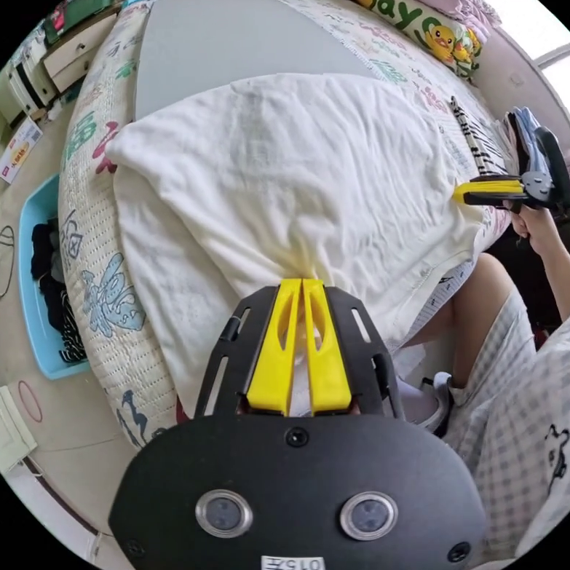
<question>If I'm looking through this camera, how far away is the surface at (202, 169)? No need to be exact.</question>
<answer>Approx. 16 cm.</answer>
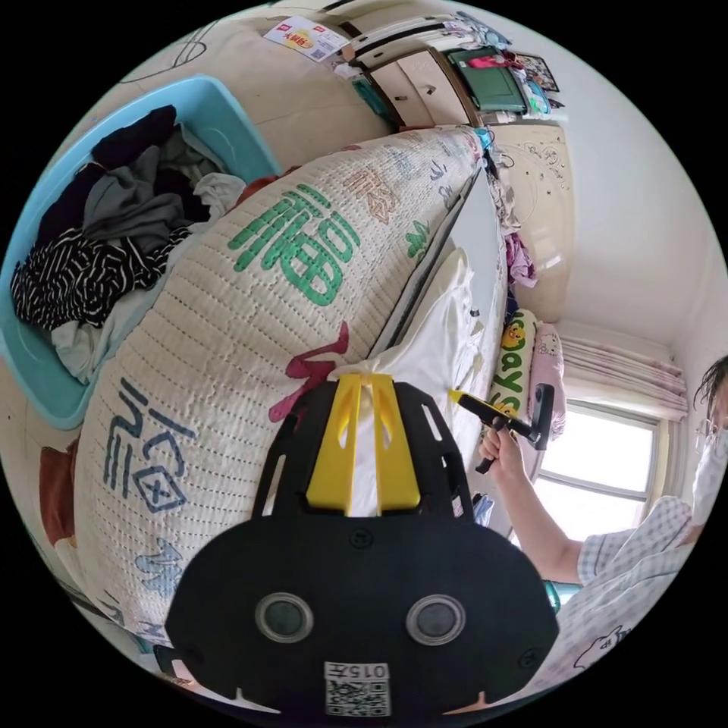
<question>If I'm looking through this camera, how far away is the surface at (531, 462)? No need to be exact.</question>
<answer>Approx. 133 cm.</answer>
